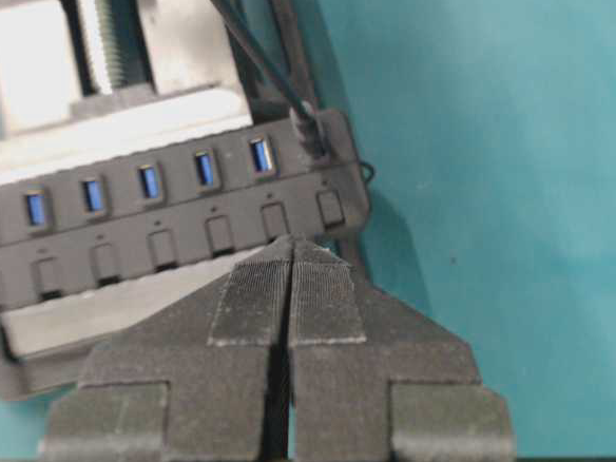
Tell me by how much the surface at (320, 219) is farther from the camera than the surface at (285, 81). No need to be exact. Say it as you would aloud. Six centimetres
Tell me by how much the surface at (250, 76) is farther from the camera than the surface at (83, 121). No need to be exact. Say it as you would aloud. Five centimetres
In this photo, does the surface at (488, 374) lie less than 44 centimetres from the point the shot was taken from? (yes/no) Yes
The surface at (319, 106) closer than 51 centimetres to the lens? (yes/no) Yes
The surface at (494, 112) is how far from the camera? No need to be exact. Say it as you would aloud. Thirty-one centimetres
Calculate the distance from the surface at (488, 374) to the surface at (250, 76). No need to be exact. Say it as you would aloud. Sixteen centimetres
